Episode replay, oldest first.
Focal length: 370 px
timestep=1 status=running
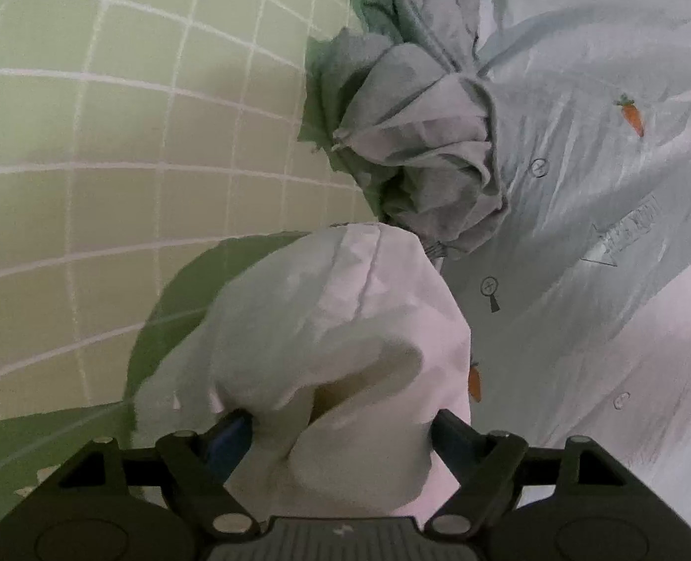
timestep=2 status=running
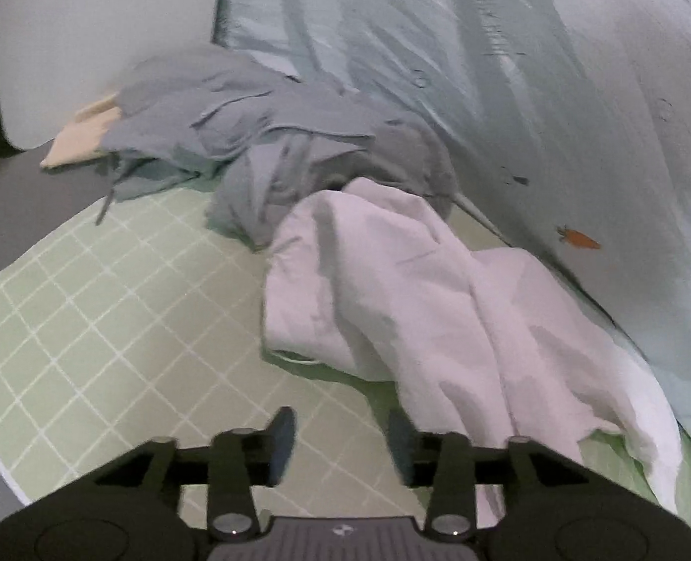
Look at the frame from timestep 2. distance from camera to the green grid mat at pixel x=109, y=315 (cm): 26
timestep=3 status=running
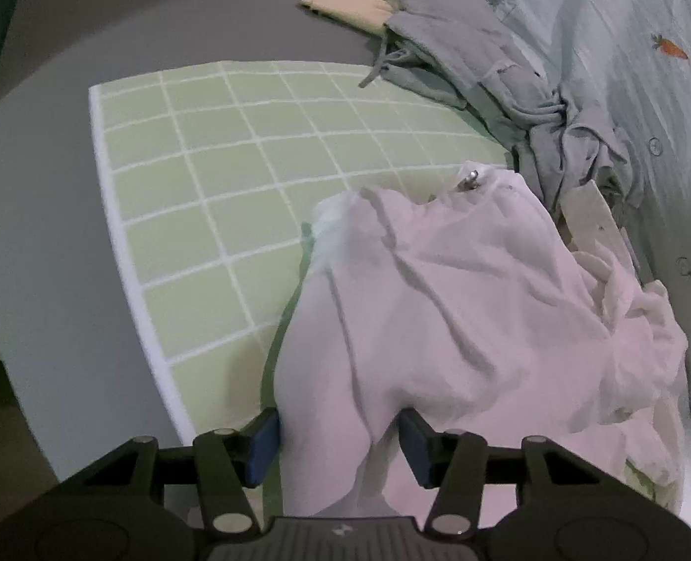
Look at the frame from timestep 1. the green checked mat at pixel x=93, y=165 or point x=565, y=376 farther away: point x=565, y=376
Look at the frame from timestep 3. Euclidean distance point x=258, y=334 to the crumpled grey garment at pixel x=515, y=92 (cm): 35
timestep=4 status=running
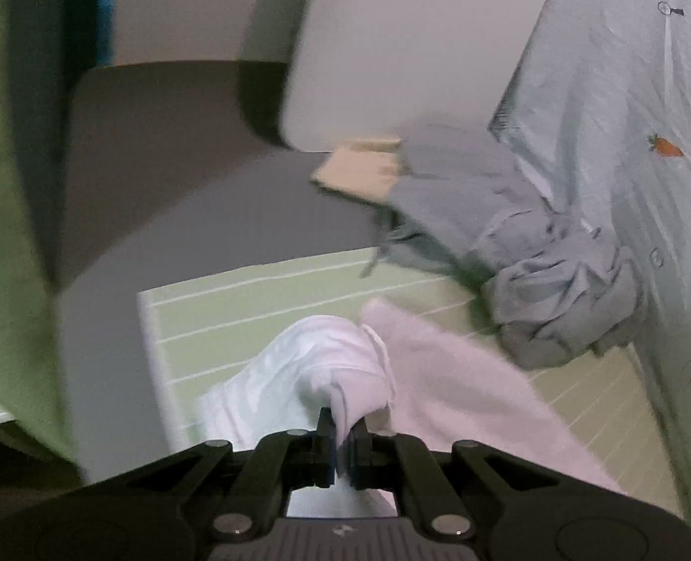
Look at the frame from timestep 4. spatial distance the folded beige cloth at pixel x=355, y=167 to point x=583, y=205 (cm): 40
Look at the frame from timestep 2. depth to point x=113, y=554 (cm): 4
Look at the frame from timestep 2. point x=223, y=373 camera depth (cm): 27
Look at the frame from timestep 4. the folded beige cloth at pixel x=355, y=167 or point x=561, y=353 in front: point x=561, y=353
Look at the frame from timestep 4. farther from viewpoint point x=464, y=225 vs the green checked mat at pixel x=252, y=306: point x=464, y=225
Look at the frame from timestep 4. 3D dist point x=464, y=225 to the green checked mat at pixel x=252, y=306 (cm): 26
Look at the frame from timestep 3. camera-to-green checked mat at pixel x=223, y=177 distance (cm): 20
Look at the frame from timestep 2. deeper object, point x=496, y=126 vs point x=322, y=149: point x=496, y=126
